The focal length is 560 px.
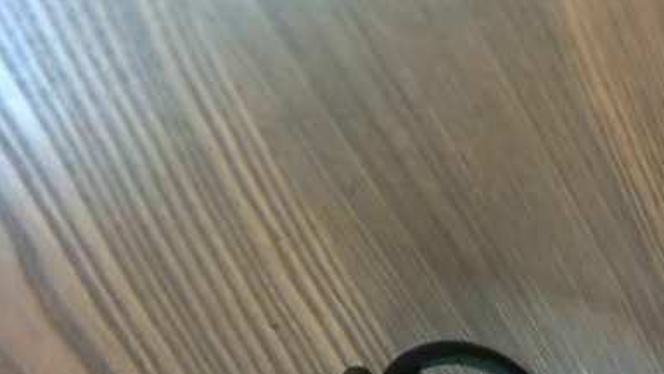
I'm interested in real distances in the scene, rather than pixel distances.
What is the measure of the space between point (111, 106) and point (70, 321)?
0.097 meters

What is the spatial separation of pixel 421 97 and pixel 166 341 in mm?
153

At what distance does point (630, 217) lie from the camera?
22.5 cm

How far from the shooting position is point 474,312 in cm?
24.0

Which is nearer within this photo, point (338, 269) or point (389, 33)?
point (389, 33)

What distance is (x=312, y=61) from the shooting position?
0.221 meters

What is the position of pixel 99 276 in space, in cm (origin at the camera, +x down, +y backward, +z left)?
(3.8, -24.8, 9.8)

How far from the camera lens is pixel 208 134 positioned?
0.231 metres

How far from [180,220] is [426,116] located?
11.0 centimetres

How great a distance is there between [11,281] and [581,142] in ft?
0.813

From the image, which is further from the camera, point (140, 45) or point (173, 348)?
point (173, 348)

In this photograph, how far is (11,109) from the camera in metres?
0.235

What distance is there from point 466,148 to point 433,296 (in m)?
0.066

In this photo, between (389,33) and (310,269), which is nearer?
(389,33)

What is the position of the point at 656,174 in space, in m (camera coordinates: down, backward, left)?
(-0.006, -0.221, -0.135)

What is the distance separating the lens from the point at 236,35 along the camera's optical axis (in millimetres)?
222

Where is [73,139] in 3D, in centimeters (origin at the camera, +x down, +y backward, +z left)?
(-1.9, -23.6, 10.3)

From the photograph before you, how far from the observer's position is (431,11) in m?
0.214

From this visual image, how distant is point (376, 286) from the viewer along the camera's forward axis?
0.788 ft

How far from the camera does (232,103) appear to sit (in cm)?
22.8

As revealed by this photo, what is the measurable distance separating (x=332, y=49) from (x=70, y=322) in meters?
0.164
